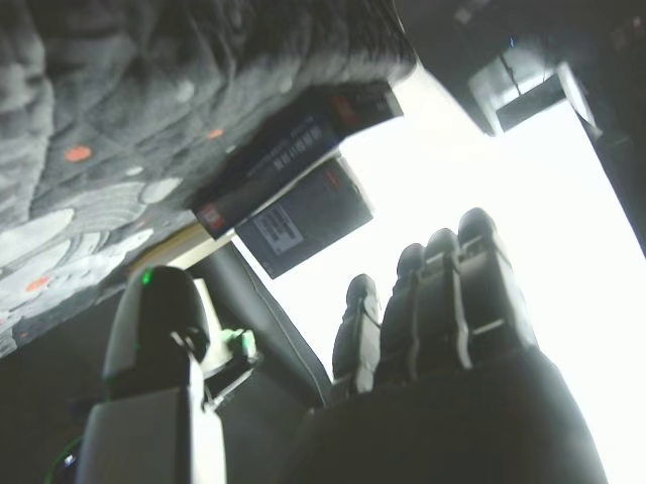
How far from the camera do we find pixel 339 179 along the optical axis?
0.246 meters

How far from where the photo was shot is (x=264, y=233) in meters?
0.268
